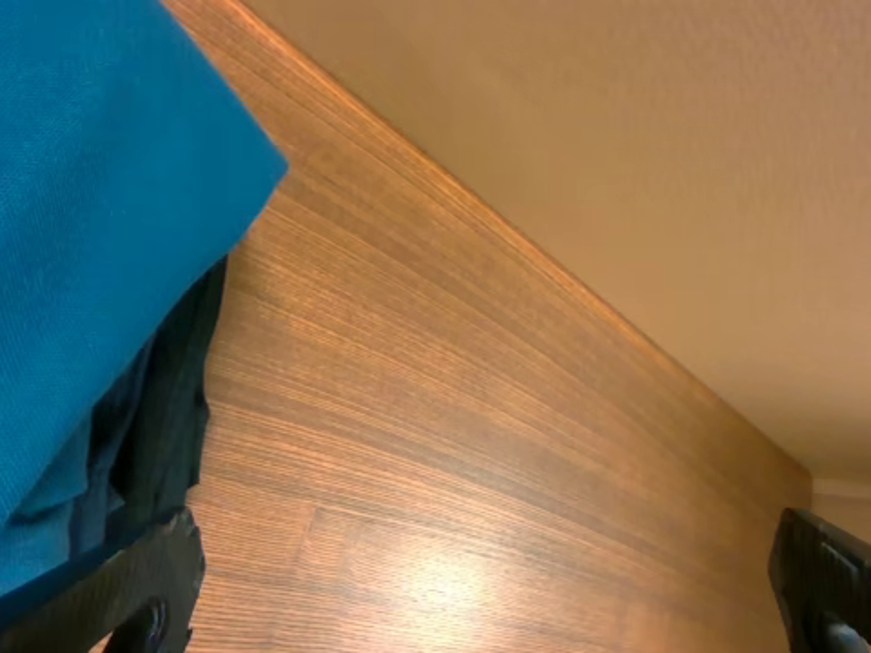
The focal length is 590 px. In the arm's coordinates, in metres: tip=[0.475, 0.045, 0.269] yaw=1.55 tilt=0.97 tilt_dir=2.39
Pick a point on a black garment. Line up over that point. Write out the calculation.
Black garment: pixel (156, 463)
Where the gripper would land: (123, 477)
Offset right in the picture ≈ 0.013 m
Offset up in the picture ≈ 0.005 m
Picture right, in the arm's axes = (cos(yaw), sin(yaw)) = (cos(1.55), sin(1.55)) = (0.021, 1.000)
Picture up, in the arm's axes = (-sin(yaw), cos(yaw)) = (-1.000, 0.021)
Move = offset right · picture right + offset up · picture up = 0.013 · (0.021, 1.000) + 0.005 · (-1.000, 0.021) = (-0.005, 0.013) m
Goal = tip + move = (0.475, 0.045) + (-0.005, 0.013) = (0.470, 0.058) m
Distance to move = √((-0.005)² + 0.013²) = 0.014 m
Lined up to begin with (within 0.02 m)? 0.014 < 0.02, so yes
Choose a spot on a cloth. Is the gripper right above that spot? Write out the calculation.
Cloth: pixel (97, 164)
Where the gripper would land: (123, 477)
Offset right in the picture ≈ -0.041 m
Offset up in the picture ≈ 0.096 m
Picture right, in the arm's axes = (cos(yaw), sin(yaw)) = (cos(1.55), sin(1.55)) = (0.021, 1.000)
Picture up, in the arm's axes = (-sin(yaw), cos(yaw)) = (-1.000, 0.021)
Move = offset right · picture right + offset up · picture up = -0.041 · (0.021, 1.000) + 0.096 · (-1.000, 0.021) = (-0.097, -0.039) m
Goal = tip + move = (0.475, 0.045) + (-0.097, -0.039) = (0.378, 0.006) m
Distance to move = √((-0.097)² + (-0.039)²) = 0.105 m
Lined up (within 0.02 m)? 0.105 ≥ 0.02, so no
